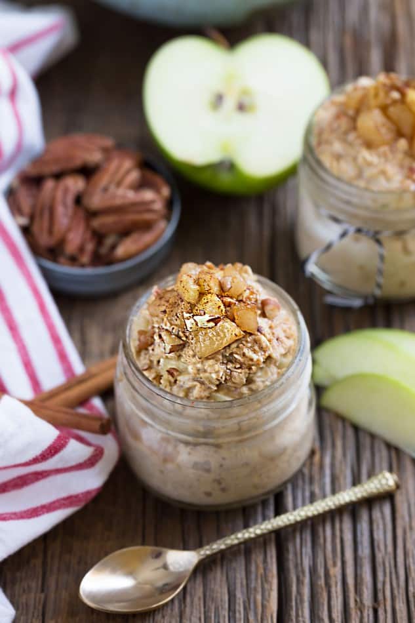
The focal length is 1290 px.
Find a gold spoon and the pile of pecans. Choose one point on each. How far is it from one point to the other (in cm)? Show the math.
Gold spoon: pixel (176, 566), depth ≈ 47.1 cm
Pile of pecans: pixel (88, 202), depth ≈ 55.6 cm
Gap in the image plane ≈ 14.6 cm
Depth gap = 55.6 - 47.1 = 8.5 cm
Straight-line distance = sqrt(gap in the image plane^2 + depth gap^2) = sqrt(14.6^2 + 8.5^2) = 16.9 cm
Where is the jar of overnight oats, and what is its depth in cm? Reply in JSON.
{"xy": [215, 388], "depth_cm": 44.7}
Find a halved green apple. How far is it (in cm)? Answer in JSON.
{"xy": [232, 109], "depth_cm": 56.9}
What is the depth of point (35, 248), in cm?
55.3
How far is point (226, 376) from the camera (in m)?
0.45
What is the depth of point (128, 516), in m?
0.49
